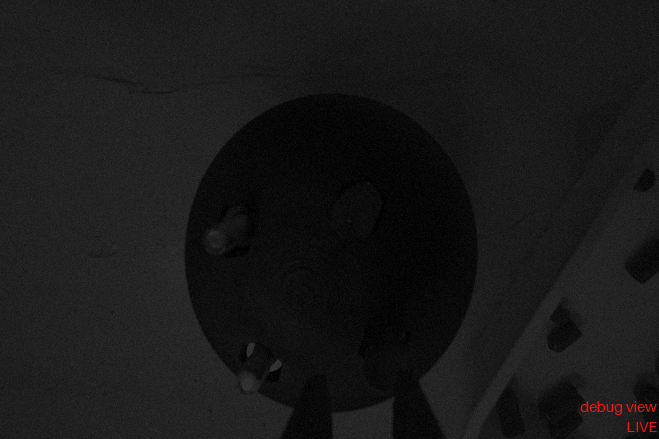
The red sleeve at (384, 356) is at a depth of 110 mm.
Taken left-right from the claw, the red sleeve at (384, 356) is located 7 mm to the right.
